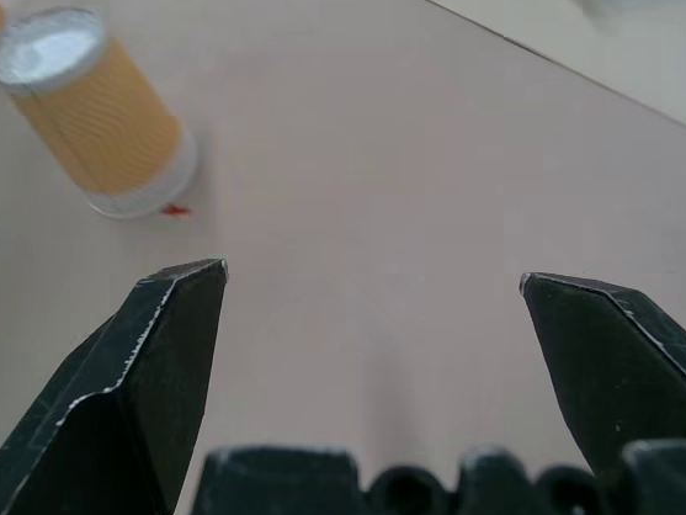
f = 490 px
Q1. what is distance of the surface at x=68, y=53 to the camera
A: 5 inches
B: 8 inches
A1. B: 8 inches

Q2. Estimate the distance from the camera to the surface at x=393, y=405.
A: 4 inches
B: 8 inches
A2. B: 8 inches

Q3. Estimate how far the surface at x=175, y=304 lies from the surface at x=26, y=43 in the physical scene.
A: 5 inches
B: 8 inches
A3. B: 8 inches

Q4. Relative to the camera, is the surface at x=26, y=43 farther off than the surface at x=604, y=59?
A: Yes
B: No
A4. B: No

Q5. Give an estimate of the distance between the surface at x=68, y=53 and the surface at x=604, y=59.
A: 11 inches
B: 3 inches
C: 6 inches
D: 1 inch
A5. A: 11 inches

Q6. Could you estimate how far the surface at x=175, y=304 is from the camera?
A: 9 inches
B: 5 inches
C: 3 inches
D: 15 inches
A6. C: 3 inches

